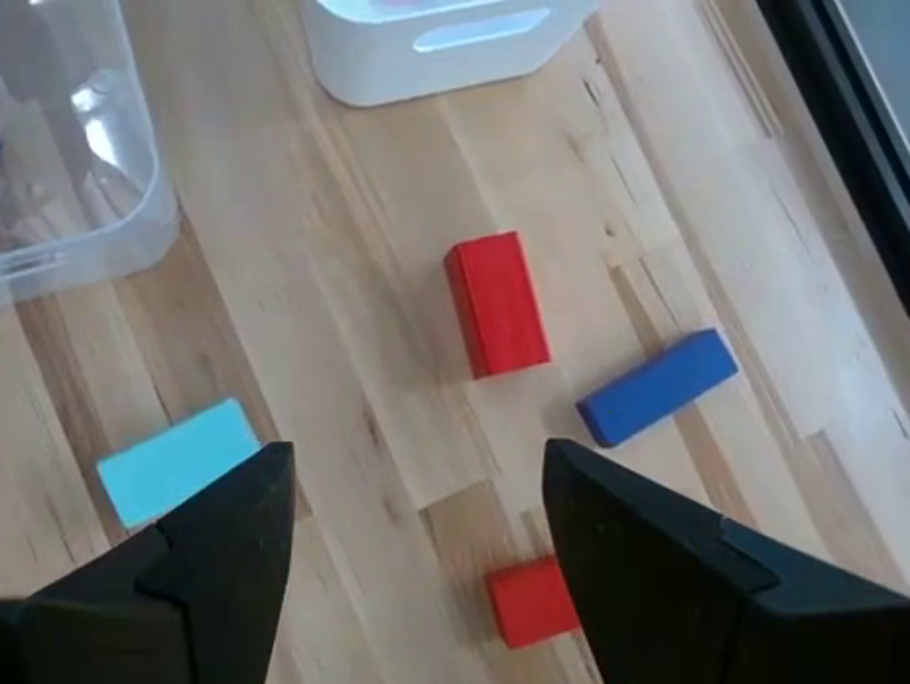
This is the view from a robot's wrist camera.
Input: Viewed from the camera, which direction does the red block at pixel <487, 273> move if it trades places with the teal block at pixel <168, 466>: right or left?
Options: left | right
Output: left
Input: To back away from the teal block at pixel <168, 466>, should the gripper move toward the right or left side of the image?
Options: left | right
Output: right
